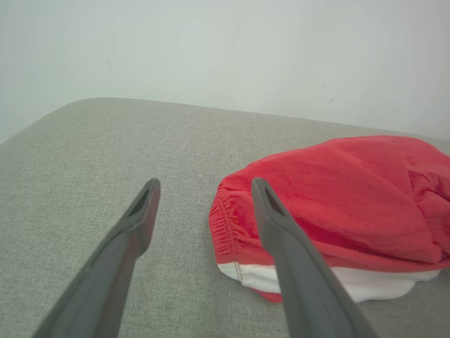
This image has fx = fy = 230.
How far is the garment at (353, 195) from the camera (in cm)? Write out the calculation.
True size ≈ 12.9 cm
Edges: (348, 137), (363, 300)
Apparent size = √((363 - 348)² + (300 - 137)²) = 164 px
Distance from the camera = focal length × true size / apparent size = 230 × 12.9 / 164 = 18.1 cm
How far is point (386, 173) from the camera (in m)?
0.17
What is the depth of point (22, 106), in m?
0.68
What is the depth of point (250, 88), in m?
0.59
